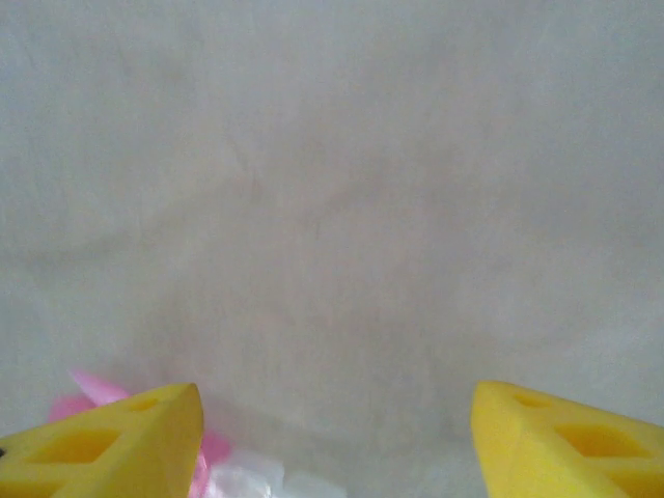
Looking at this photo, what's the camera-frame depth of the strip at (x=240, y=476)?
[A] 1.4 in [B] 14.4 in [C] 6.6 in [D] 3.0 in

C

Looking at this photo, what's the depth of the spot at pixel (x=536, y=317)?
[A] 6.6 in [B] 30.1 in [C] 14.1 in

A

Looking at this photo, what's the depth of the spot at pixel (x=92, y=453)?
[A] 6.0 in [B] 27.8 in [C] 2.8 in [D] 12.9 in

C

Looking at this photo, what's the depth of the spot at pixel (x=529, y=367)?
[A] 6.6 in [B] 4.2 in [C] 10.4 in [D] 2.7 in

A

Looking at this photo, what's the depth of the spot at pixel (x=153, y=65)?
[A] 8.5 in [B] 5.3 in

A

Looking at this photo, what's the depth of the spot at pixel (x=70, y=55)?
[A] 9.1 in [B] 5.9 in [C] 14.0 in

A

